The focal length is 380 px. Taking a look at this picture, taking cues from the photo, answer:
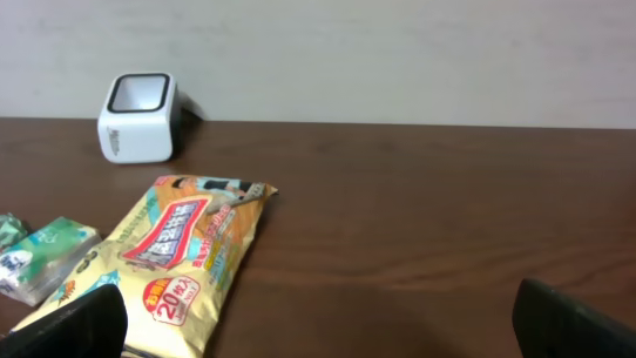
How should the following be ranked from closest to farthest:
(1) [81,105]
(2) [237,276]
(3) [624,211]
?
(2) [237,276], (3) [624,211], (1) [81,105]

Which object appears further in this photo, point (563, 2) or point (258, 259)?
point (563, 2)

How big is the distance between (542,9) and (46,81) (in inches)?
29.04

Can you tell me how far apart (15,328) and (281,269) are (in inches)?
7.82

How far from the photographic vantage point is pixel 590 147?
0.544 metres

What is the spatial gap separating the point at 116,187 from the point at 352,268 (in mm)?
296

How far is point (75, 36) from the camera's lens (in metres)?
0.548

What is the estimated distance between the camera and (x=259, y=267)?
335 millimetres

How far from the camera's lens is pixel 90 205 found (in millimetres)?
412

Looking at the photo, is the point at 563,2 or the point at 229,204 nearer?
the point at 229,204

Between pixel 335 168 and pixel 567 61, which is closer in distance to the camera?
pixel 335 168

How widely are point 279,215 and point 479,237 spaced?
200 millimetres

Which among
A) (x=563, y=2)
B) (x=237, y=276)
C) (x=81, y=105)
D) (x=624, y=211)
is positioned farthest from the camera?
(x=81, y=105)

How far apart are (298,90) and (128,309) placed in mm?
415

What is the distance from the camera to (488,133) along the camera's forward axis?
0.581 metres

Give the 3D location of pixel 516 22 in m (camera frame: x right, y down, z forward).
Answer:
(0.275, -0.216, 0.527)

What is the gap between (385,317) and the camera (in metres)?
0.290

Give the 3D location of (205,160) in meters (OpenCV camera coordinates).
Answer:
(-0.148, -0.025, 0.500)

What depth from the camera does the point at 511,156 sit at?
0.517 m

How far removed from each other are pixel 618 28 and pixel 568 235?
1.145 feet

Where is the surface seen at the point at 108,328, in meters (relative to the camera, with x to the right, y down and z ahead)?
(-0.045, 0.032, 0.081)

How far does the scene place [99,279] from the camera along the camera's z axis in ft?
0.844

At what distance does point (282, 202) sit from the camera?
1.376ft
